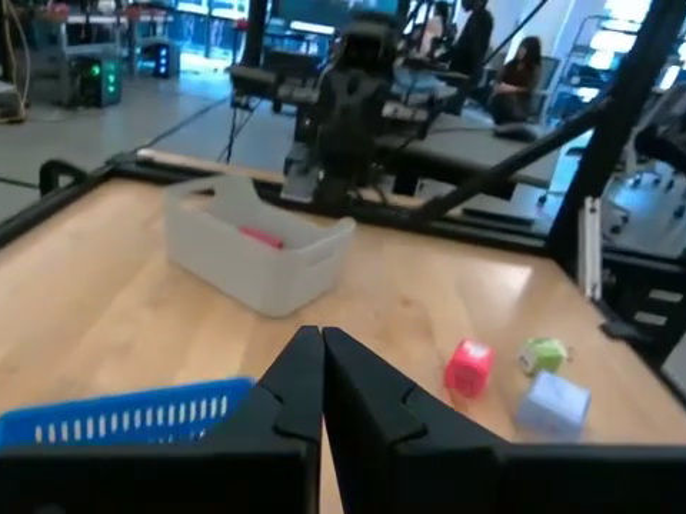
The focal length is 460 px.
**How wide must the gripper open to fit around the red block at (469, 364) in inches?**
1.3 inches.

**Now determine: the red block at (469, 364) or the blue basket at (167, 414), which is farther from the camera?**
The red block.

